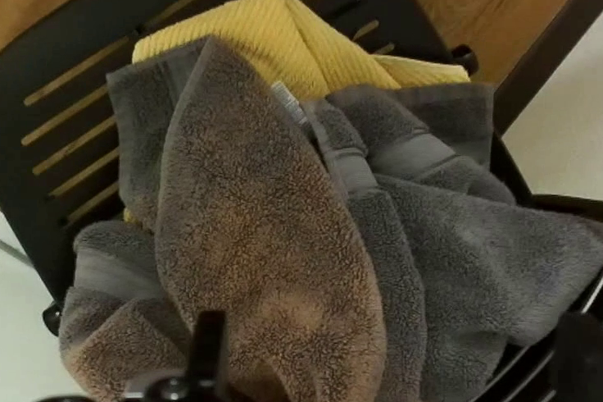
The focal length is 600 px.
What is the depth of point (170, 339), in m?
0.47
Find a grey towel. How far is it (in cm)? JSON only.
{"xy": [342, 148], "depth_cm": 43.8}
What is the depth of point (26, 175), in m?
0.54
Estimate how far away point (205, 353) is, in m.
0.13
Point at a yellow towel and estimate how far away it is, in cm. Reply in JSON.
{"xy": [269, 27], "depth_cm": 49.1}
